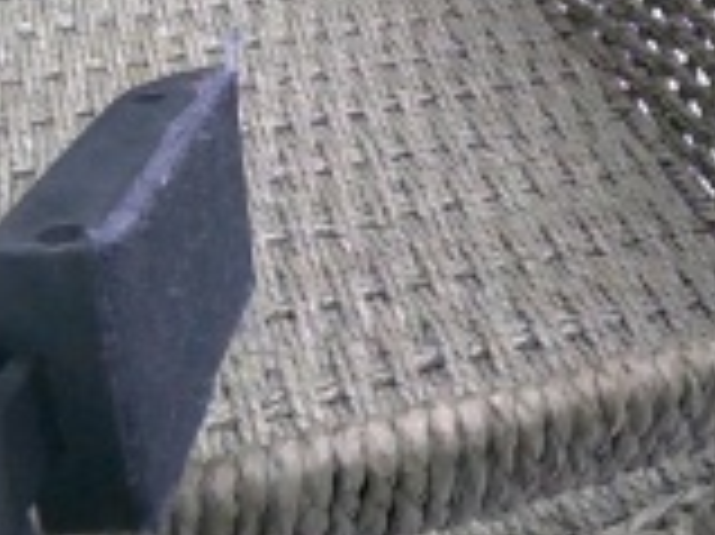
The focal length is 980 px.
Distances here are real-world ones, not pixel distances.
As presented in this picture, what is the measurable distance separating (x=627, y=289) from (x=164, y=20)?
187 millimetres

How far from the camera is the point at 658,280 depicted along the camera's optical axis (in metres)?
0.258

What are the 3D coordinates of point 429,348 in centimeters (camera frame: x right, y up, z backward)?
(1.9, -2.0, -24.5)

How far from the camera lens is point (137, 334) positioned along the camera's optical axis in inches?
3.14

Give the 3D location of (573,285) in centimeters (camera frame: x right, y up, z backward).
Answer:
(5.8, -0.5, -25.8)

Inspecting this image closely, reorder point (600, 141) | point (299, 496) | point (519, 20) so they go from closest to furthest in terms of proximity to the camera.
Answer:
point (299, 496) < point (600, 141) < point (519, 20)

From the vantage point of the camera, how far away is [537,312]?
0.252 meters

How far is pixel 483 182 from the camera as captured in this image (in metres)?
0.287

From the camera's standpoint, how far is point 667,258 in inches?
10.35

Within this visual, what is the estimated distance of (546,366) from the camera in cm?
24.1

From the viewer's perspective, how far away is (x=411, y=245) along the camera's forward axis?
0.883 ft

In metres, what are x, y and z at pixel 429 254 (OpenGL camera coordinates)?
(0.020, 0.004, -0.267)

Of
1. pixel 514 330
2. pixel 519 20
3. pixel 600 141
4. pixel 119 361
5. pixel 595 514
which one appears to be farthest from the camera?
pixel 519 20

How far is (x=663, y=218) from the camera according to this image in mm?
274

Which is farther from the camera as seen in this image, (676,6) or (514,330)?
(676,6)

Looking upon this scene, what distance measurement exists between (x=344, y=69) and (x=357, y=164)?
0.048 m

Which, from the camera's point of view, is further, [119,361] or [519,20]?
[519,20]

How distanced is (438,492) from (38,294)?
50 millimetres

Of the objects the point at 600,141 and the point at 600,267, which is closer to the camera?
the point at 600,267

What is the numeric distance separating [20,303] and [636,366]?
65 mm

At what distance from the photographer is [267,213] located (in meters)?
0.279

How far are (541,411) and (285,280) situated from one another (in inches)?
6.34
